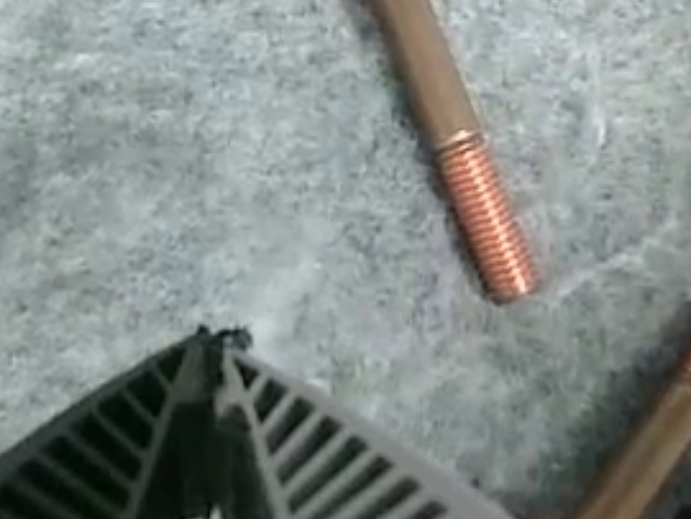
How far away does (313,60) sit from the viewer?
198 mm

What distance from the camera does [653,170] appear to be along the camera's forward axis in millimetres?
218

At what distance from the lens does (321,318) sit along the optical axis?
18.9 centimetres

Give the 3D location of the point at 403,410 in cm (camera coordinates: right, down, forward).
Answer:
(0.9, 2.5, 19.1)

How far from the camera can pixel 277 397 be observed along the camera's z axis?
0.397 feet

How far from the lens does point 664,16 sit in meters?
0.226

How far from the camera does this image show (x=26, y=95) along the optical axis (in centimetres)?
17.9

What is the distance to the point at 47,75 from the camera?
7.13 inches

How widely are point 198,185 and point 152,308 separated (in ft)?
0.071

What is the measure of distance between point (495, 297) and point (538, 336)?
0.011m

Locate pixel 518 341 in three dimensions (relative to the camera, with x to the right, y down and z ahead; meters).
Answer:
(0.030, 0.014, 0.201)

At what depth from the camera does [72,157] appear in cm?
18.0

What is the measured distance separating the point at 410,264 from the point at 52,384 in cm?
6.3

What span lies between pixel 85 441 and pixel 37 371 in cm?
6.2

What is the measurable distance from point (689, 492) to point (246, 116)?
100 millimetres

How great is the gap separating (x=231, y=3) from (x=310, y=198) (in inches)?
1.43

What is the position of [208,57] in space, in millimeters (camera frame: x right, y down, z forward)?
(-23, -34, 192)

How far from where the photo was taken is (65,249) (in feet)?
0.580
